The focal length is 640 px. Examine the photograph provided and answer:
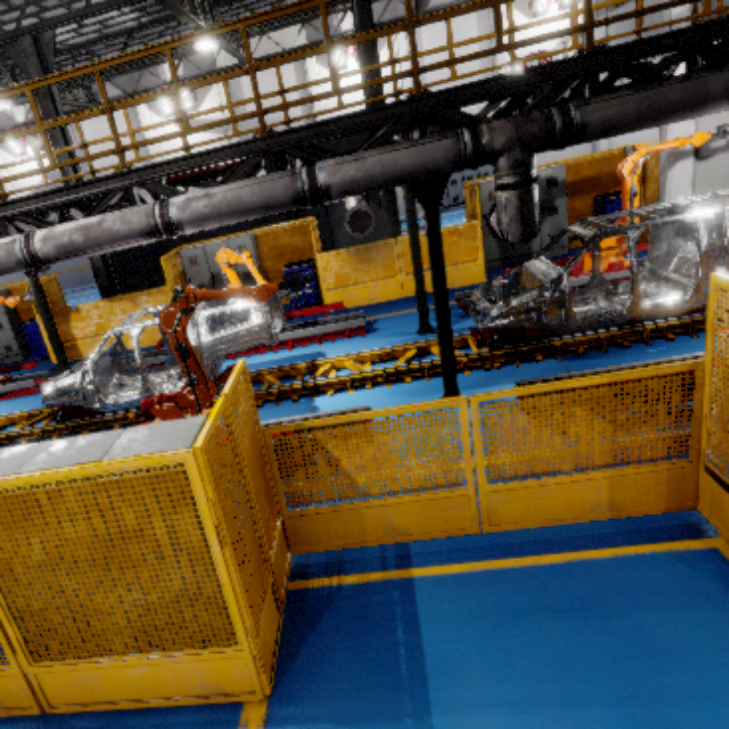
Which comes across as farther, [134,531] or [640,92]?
[640,92]

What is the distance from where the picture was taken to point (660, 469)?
643 centimetres

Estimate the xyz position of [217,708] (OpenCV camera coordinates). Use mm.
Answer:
(-1181, 2771, 4698)

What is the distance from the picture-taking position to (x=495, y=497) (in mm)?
6492

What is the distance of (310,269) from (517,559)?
12418mm

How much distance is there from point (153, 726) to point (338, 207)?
63.2 ft

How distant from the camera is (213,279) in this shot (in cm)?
1801

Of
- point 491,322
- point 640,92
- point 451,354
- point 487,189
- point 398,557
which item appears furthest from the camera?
point 487,189

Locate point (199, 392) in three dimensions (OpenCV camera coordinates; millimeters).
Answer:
(-2333, 406, 8632)

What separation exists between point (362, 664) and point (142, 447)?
2.53m

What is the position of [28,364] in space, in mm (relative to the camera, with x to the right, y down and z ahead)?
(-8606, -8, 15191)

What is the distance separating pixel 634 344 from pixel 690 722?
7.53 m

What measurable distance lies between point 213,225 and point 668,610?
670 cm

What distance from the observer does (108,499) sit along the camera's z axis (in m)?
4.19

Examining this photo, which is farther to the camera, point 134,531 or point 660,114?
point 660,114

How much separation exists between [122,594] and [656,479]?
197 inches

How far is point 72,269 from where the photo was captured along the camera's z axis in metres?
32.6

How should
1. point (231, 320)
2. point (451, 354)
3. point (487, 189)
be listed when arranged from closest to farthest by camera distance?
point (451, 354) < point (231, 320) < point (487, 189)

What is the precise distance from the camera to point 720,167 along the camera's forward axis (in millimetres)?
16259

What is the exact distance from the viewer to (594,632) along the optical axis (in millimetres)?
5123

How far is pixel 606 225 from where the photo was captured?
35.6 feet

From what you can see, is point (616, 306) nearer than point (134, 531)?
No

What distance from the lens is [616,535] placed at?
6.30 meters
